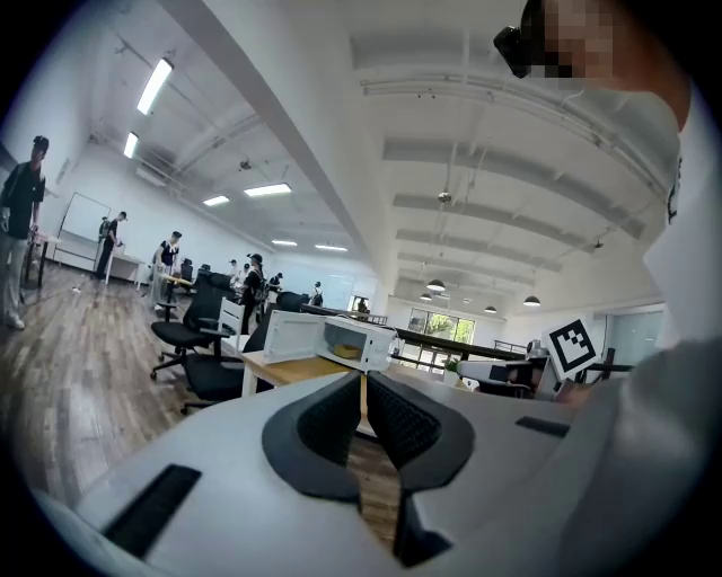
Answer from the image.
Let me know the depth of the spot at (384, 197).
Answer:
Depth: 3.35 m.
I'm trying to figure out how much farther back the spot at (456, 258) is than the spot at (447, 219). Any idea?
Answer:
It's 1.46 m farther away.
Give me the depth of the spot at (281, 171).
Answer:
3.30 m.
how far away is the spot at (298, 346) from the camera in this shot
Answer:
It's roughly 0.88 m from the lens.
